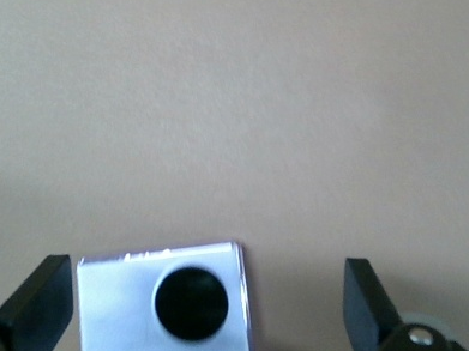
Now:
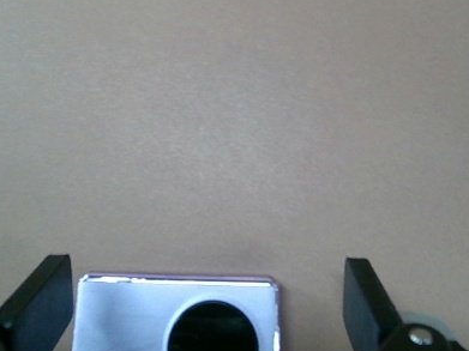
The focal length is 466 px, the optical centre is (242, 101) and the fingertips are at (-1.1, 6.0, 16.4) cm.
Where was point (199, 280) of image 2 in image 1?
[175, 251]
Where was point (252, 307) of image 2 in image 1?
[219, 268]
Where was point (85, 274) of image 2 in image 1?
[80, 260]
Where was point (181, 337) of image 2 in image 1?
[165, 299]
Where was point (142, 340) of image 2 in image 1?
[135, 307]
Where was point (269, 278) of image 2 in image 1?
[234, 242]
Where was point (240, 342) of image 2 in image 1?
[212, 297]
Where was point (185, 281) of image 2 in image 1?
[163, 253]
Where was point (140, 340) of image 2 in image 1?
[134, 307]
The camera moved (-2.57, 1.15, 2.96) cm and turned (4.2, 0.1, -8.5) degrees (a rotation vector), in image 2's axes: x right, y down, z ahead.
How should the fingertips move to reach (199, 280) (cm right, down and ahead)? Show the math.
Same point in image 1: (175, 251)
Lens distortion: small
Corrected for the turn = (175, 251) rotated by (-4.2, -0.1, 8.5) degrees = (148, 278)
Parallax in x = 148 - 199 = -51 px
Pixels from centre = 148 - 242 = -94 px
Depth = (focal length * move right - pixels from centre * move ahead) / parallax = (466 * (-2.57) - (-94) * 2.96) / (-51) = (-1197.62 - (-278.24)) / (-51) = -919.38 / (-51) = 18.0 cm
Right of the camera = (x - centre x) * depth / focal length = (199 - 242) * 18.0 / 466 = -1.7 cm
Down from the camera = (y - centre y) * depth / focal length = (280 - 101) * 18.0 / 466 = 6.9 cm
Offset = (right, down, depth) - fingertips = (-1.7, 6.9, 18.0) - (-1.1, 6.0, 16.4) = (-0.6, 0.9, 1.6) cm
Would closing now pinch that exact spot? no
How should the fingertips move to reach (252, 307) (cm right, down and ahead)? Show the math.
Same point in image 1: (219, 268)
Lens distortion: small
Corrected for the turn = (219, 268) rotated by (-4.2, -0.1, 8.5) degrees = (190, 302)
Parallax in x = 190 - 252 = -62 px
Pixels from centre = 190 - 242 = -52 px
Depth = (focal length * move right - pixels from centre * move ahead) / parallax = (466 * (-2.57) - (-52) * 2.96) / (-62) = (-1197.62 - (-153.92)) / (-62) = -1043.7 / (-62) = 16.8 cm
Right of the camera = (x - centre x) * depth / focal length = (252 - 242) * 16.8 / 466 = 0.4 cm
Down from the camera = (y - centre y) * depth / focal length = (307 - 101) * 16.8 / 466 = 7.4 cm
Offset = (right, down, depth) - fingertips = (0.4, 7.4, 16.8) - (-1.1, 6.0, 16.4) = (1.5, 1.4, 0.4) cm
Would closing now pinch that exact spot? maybe
